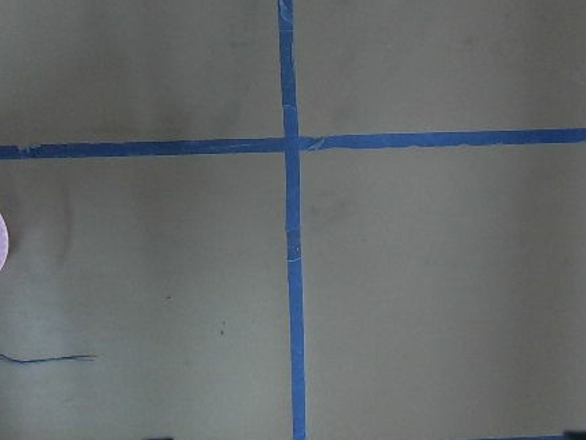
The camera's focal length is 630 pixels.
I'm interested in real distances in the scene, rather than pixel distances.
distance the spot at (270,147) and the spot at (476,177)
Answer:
About 14.9 cm
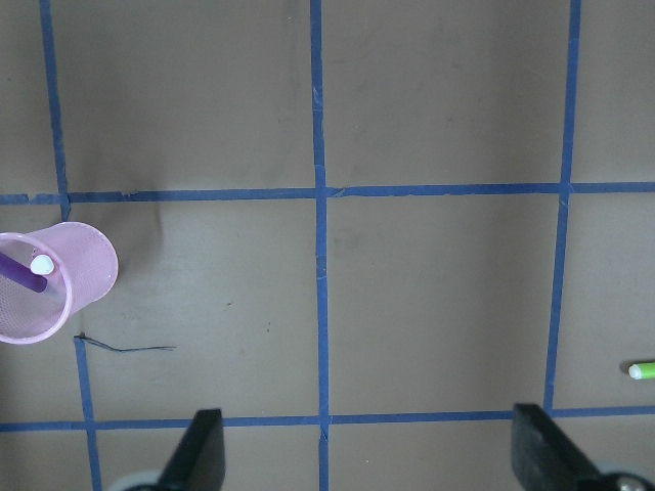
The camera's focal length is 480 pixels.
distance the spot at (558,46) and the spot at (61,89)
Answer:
About 45.8 cm
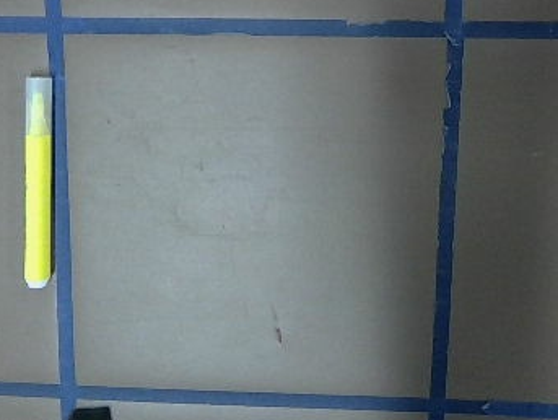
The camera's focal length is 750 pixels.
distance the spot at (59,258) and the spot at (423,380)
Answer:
About 24.5 cm
